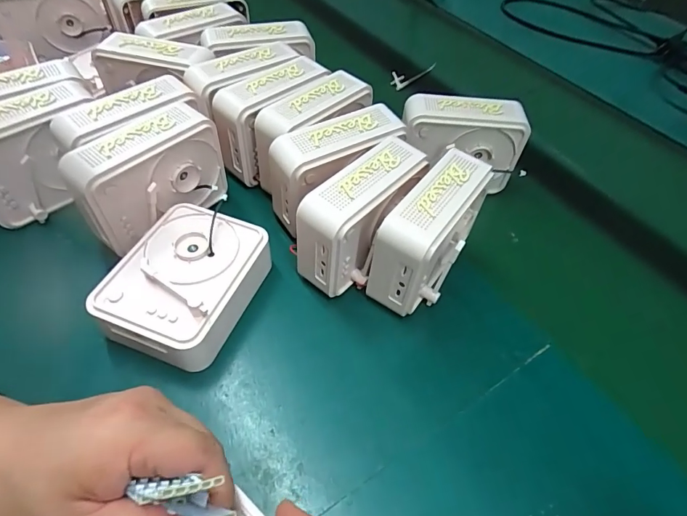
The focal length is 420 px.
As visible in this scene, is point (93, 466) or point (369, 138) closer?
point (93, 466)

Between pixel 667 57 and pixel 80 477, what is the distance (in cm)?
95.4

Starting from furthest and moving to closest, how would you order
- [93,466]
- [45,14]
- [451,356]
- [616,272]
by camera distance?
1. [45,14]
2. [616,272]
3. [451,356]
4. [93,466]

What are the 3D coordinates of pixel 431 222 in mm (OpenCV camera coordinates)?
(64, -26, 305)

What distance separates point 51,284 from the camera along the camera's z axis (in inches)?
16.95

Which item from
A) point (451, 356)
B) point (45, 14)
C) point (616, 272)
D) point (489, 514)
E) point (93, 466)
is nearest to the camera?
point (93, 466)

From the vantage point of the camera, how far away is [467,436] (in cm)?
30.9

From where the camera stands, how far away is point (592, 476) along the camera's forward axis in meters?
0.297

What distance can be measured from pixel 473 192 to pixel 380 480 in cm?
21.9

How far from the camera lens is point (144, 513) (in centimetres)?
19.4

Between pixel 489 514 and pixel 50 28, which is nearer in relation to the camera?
pixel 489 514

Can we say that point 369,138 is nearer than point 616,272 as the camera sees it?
Yes

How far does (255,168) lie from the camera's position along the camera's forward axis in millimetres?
442

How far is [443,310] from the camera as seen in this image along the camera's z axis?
14.66 inches

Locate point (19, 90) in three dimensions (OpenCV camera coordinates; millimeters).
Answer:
(-293, -151, 382)

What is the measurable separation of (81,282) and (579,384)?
48.1 cm

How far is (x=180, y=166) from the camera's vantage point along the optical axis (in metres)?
0.373

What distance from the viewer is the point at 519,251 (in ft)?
1.451

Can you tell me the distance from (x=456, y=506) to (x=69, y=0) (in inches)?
27.84

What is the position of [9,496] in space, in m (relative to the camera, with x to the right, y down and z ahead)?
(-0.141, 0.101, 0.179)

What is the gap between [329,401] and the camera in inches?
12.55

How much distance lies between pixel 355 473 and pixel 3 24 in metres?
0.654

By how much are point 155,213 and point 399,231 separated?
0.218m
